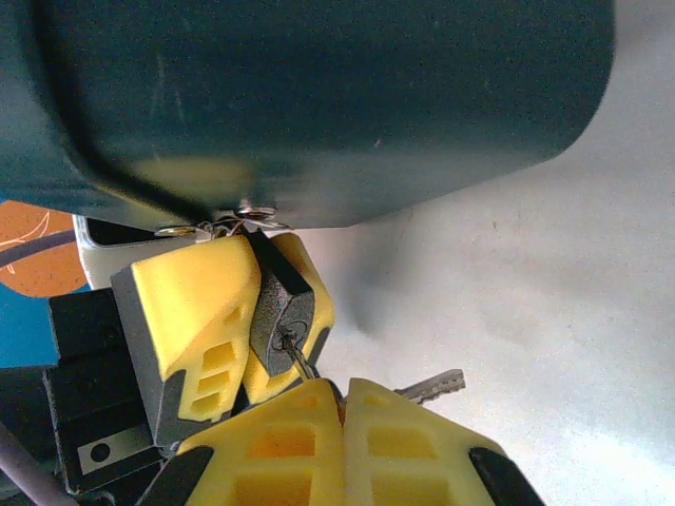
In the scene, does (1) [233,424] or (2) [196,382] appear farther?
(2) [196,382]

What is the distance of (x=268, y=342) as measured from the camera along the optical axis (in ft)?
0.360

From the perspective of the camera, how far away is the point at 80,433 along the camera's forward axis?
142 mm

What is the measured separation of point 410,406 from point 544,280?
0.059m

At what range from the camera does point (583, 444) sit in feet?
0.344

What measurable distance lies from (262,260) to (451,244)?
7.0 centimetres

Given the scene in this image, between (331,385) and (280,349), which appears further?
(280,349)

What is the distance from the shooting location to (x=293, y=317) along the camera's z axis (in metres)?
0.110

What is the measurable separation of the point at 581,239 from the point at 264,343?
0.279 feet

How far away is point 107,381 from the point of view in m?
0.148

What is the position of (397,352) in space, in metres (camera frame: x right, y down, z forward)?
(0.028, 0.045, 0.182)

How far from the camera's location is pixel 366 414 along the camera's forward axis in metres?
0.074

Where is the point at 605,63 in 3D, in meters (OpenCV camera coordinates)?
(0.036, -0.025, 0.054)

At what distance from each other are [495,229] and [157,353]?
102mm

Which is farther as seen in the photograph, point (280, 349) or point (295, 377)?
point (295, 377)

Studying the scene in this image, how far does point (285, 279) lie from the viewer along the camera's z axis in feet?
0.349

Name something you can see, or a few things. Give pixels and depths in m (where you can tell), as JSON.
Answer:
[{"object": "painted tin", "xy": [316, 104]}, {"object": "pale bench", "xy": [548, 294], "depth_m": 0.111}]

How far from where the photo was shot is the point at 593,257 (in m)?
0.099
